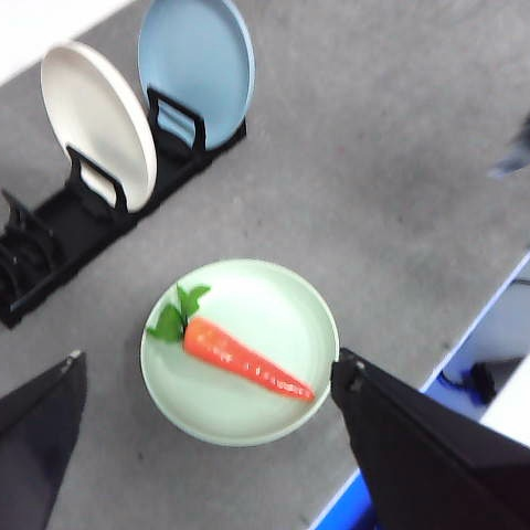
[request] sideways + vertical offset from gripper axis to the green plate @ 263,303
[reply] The gripper should go 5.8 centimeters to the right and 16.2 centimeters down.
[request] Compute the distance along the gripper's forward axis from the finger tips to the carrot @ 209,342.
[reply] Roughly 33.3 centimeters ahead of the tips.
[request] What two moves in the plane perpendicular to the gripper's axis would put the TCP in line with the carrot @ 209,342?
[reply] To line the gripper up with the carrot @ 209,342 in its own frame, it should move 0.2 centimeters to the left and 17.9 centimeters down.
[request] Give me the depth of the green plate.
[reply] It's roughly 55.6 centimeters from the lens.
